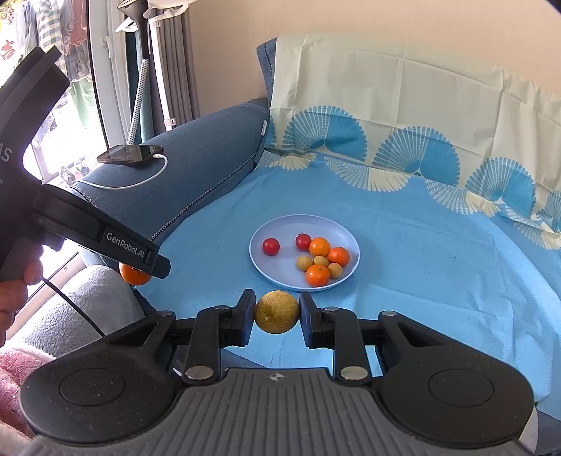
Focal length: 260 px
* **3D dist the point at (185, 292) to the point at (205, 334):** 35.8 centimetres.
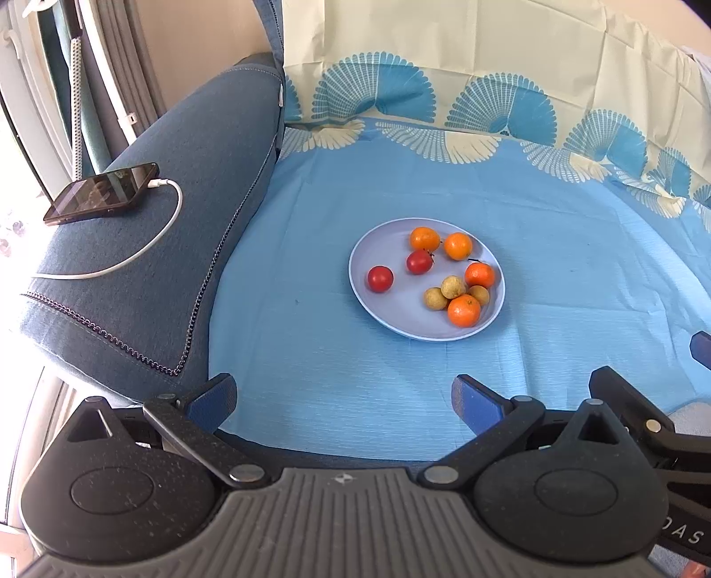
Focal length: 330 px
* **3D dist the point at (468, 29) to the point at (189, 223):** 62.7 centimetres.
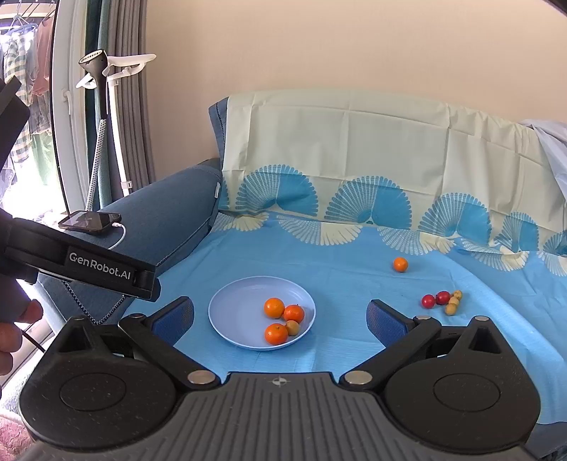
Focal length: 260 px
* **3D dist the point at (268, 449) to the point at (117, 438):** 2.9 centimetres.
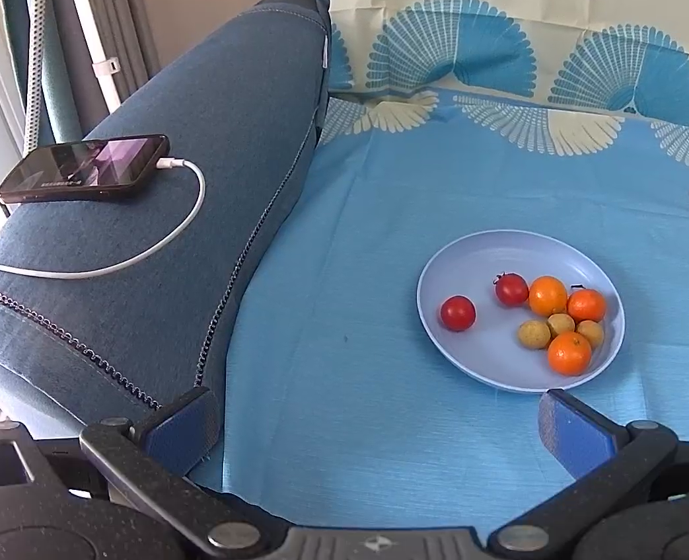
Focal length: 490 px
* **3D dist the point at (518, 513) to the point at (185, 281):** 30.6 centimetres.
